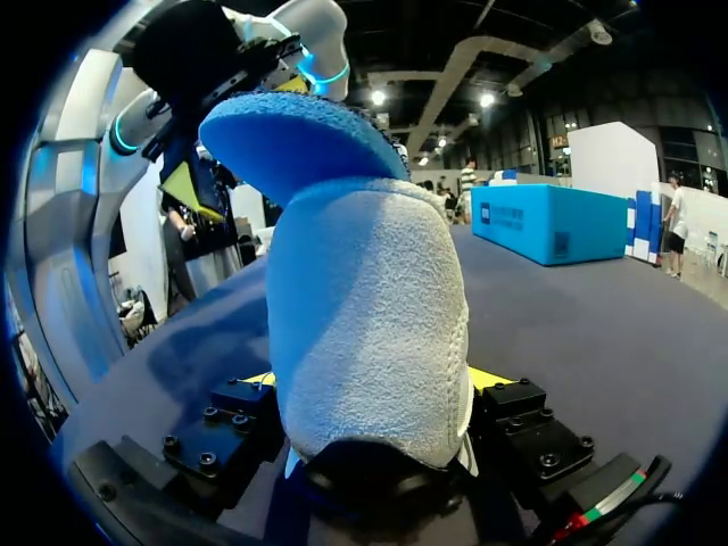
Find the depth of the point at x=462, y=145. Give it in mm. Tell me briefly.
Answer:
From the lens, the point at x=462, y=145 is about 5895 mm away.
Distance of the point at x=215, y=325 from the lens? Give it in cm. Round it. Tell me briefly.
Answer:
In camera coordinates, the point at x=215, y=325 has a depth of 25 cm.
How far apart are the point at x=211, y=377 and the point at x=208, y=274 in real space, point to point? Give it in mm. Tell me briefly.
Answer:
The 3D distance between the point at x=211, y=377 and the point at x=208, y=274 comes to 1333 mm.
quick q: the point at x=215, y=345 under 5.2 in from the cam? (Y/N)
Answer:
N
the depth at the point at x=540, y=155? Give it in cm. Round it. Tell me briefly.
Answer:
The distance from the camera to the point at x=540, y=155 is 464 cm.
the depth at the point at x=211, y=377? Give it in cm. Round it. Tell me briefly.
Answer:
The depth of the point at x=211, y=377 is 16 cm.
